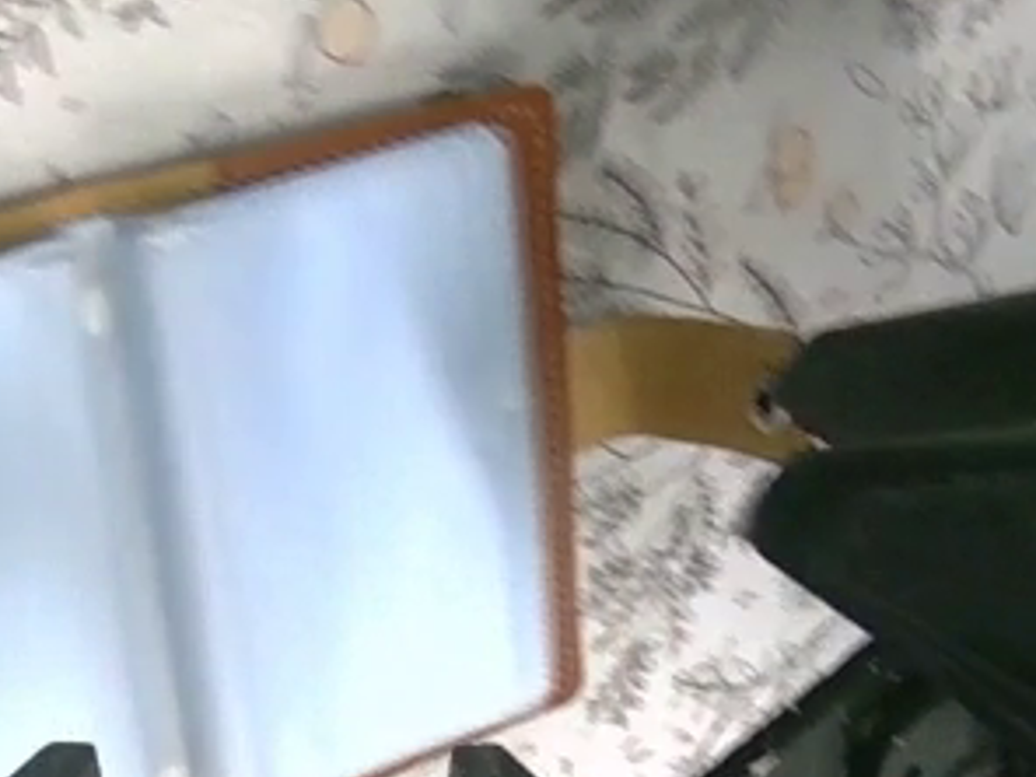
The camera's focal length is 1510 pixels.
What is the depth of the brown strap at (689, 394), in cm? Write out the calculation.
Actual span ≈ 2.1 cm
Endpoints: (687, 441), (693, 319)
Span in the image = √((693 − 687)² + (441 − 319)²) = 122 px
Depth = focal length × actual span / span in the image = 1510 × 2.1 / 122 = 26.0 cm
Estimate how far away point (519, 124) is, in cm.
22.4
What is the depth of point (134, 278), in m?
0.193
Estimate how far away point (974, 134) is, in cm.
29.1
